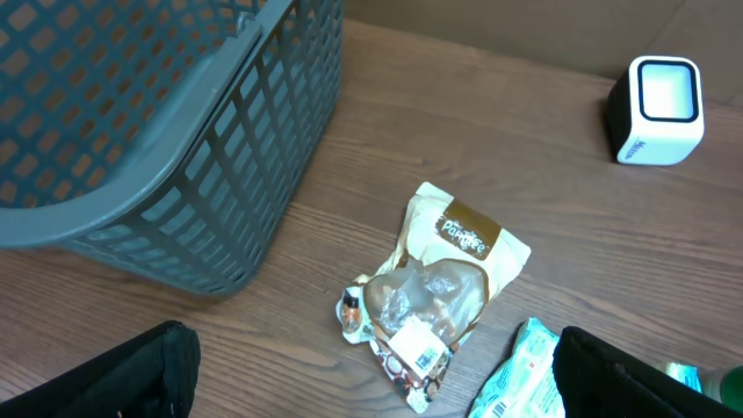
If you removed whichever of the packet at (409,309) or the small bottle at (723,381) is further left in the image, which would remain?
The small bottle

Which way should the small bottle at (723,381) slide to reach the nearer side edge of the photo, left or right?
Right

